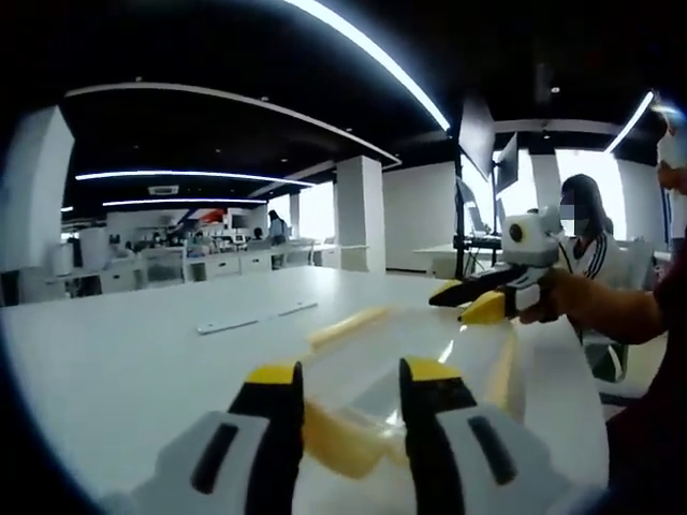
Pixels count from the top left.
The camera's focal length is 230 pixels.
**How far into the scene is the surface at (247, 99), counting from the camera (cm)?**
205 centimetres

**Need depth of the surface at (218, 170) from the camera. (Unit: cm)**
431 centimetres

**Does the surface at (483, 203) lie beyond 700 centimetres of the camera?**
No

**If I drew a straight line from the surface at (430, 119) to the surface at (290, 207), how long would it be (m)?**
4.10 metres

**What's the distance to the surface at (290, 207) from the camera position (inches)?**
229 inches

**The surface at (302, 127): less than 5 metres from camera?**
Yes

